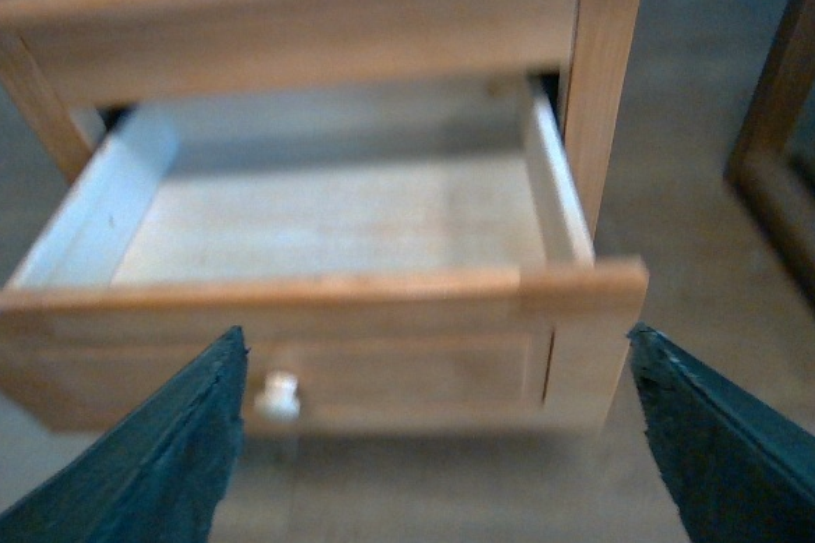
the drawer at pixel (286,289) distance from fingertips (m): 0.163
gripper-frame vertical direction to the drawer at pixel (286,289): down
